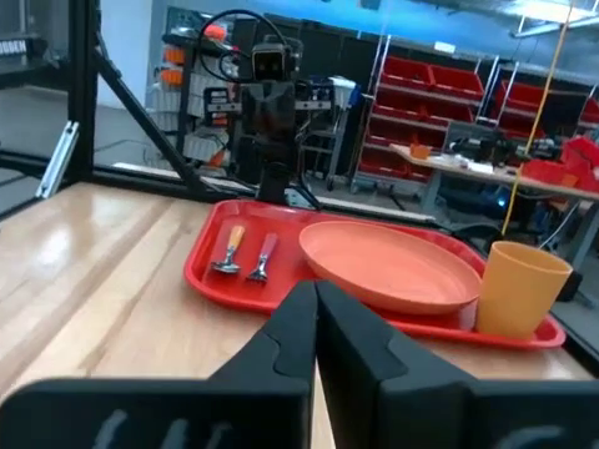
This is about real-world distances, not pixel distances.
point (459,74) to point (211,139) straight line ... 2.8 meters
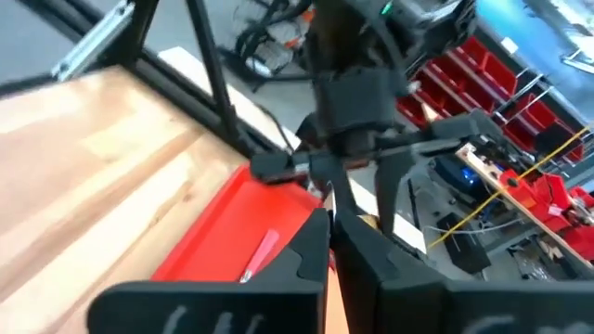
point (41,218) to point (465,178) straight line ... 3.4 meters
